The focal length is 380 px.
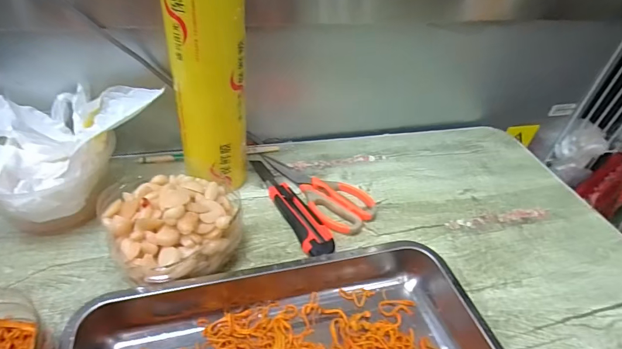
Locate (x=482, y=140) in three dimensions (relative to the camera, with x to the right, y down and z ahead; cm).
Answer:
(31.4, -6.2, 72.5)

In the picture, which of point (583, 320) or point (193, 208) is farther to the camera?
point (583, 320)

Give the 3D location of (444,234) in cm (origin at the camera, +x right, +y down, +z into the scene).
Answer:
(18.3, 8.2, 53.6)

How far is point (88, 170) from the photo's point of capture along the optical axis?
43.8 cm

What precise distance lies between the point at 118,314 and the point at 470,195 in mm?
507

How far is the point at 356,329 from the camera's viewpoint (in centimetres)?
40.7

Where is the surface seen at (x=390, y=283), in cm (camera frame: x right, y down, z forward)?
(9.3, 13.0, 45.9)

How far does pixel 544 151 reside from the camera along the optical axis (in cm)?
90.9

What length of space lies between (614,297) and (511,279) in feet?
0.40

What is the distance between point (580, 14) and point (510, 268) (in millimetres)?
1534

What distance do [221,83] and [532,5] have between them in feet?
5.26

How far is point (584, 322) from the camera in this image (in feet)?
1.50

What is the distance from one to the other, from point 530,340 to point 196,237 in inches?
15.01

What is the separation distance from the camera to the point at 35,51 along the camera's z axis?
1.740ft

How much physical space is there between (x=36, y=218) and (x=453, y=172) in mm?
597

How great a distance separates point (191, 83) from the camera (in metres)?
0.44

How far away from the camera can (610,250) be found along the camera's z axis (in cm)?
54.8

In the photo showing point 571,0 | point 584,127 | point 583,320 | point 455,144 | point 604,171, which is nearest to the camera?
point 583,320

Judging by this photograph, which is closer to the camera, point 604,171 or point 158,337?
point 158,337

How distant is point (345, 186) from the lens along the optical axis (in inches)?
22.65

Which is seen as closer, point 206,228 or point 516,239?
point 206,228

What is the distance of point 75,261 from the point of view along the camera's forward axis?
1.427 ft

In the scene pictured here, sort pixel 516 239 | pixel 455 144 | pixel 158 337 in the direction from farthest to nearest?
pixel 455 144 → pixel 516 239 → pixel 158 337
